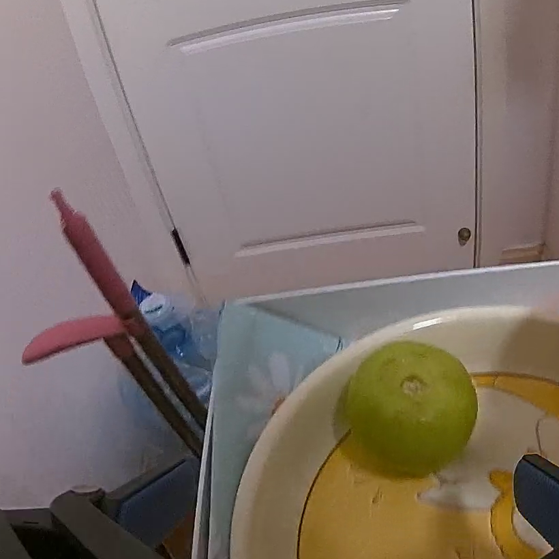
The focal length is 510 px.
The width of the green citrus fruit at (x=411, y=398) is 2.1 inches.
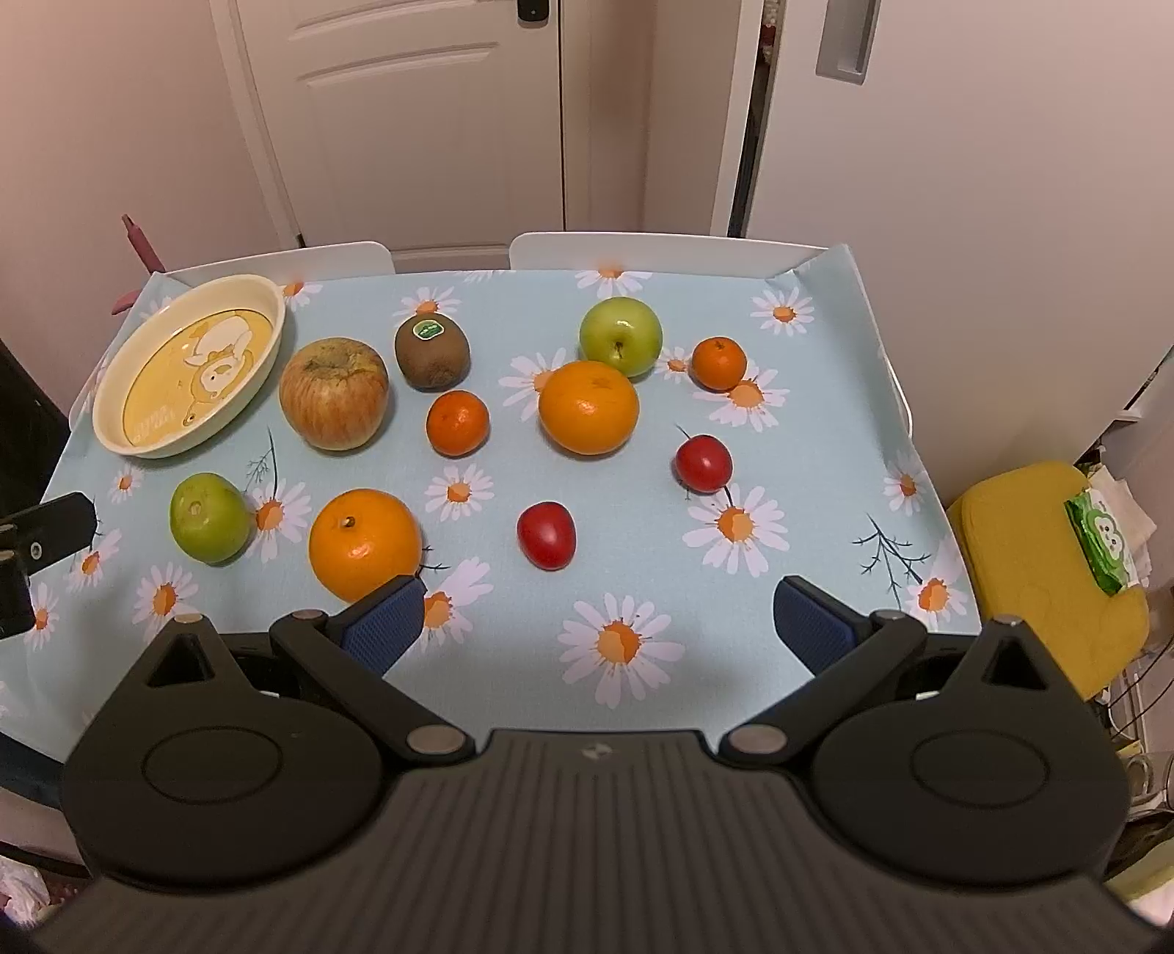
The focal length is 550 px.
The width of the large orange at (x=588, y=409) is 2.3 inches.
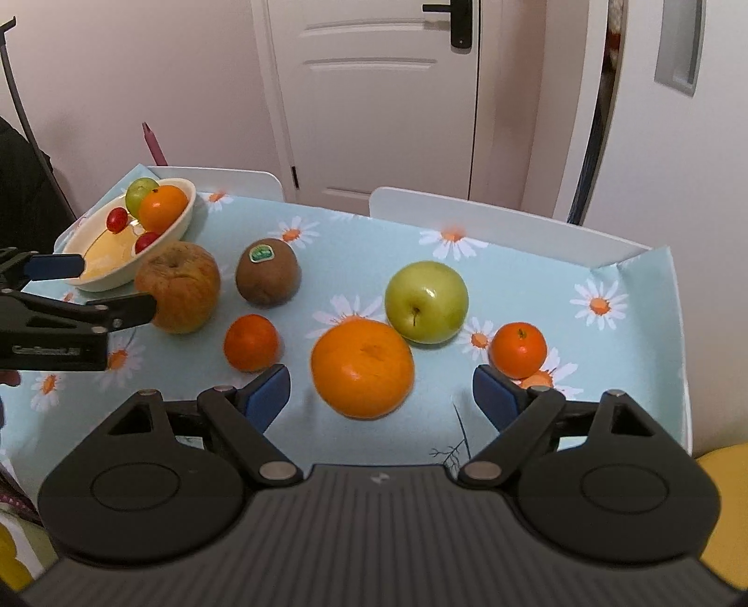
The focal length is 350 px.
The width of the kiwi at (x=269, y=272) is 2.0 inches.
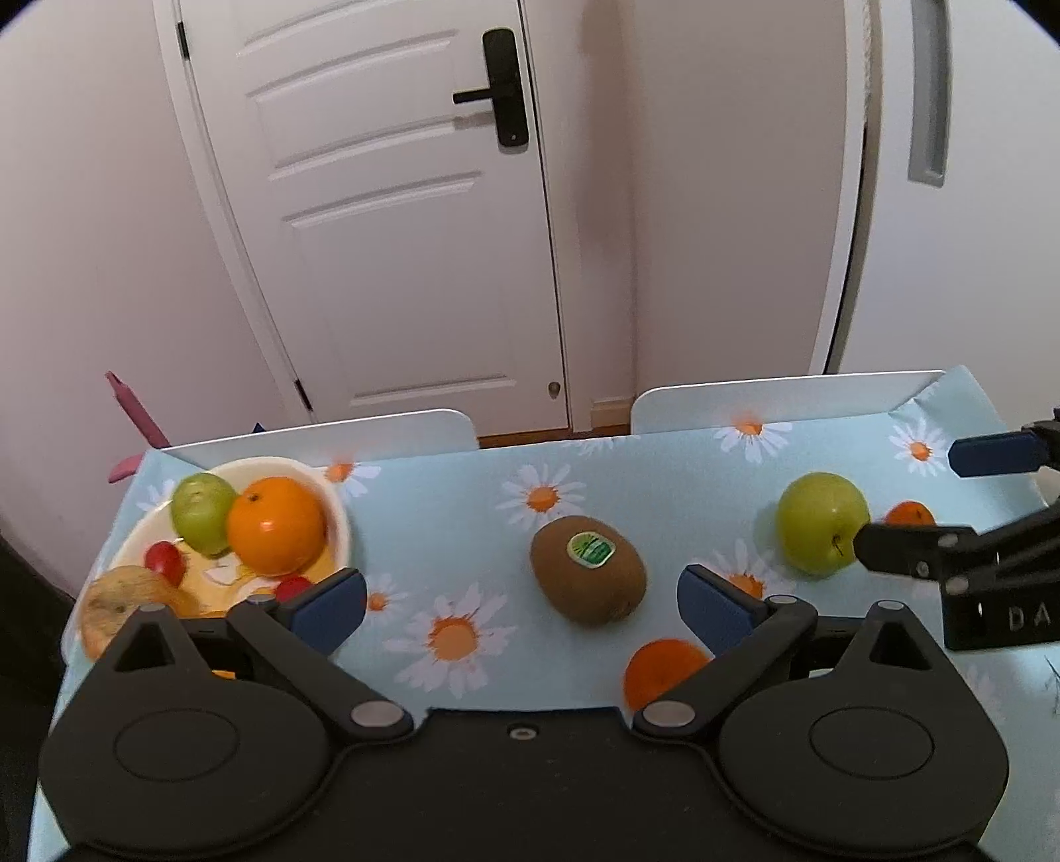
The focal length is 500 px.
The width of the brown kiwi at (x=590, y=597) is 1.9 inches.
